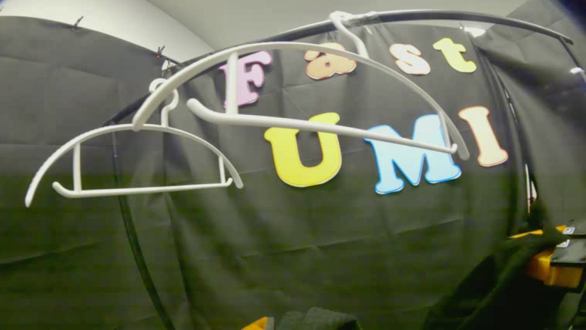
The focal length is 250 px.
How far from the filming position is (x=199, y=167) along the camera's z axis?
3.345ft

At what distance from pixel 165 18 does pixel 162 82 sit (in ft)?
8.07

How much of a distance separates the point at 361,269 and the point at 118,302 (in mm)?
921

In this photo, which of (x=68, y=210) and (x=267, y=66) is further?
(x=267, y=66)

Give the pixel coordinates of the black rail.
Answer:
(439, 15)

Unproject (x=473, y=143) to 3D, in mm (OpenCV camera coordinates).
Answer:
(705, -121, 771)

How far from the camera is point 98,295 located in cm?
51.5

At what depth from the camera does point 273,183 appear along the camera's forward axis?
3.221ft

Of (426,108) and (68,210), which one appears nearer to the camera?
(68,210)

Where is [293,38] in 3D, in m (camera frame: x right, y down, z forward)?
(0.003, -0.182, 0.275)

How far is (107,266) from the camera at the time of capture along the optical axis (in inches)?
23.80

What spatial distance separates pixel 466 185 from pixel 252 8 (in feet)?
8.54

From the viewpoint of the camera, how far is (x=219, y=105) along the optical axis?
1.08 metres

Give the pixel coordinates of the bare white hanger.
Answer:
[316, 84]

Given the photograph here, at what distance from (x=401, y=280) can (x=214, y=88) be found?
124.1 cm

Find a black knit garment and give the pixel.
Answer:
(485, 311)

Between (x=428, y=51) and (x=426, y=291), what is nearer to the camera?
(x=426, y=291)

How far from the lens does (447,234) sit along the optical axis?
2.437 feet

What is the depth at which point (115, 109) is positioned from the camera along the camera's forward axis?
83.1 cm

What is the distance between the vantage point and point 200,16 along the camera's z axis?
83.14 inches
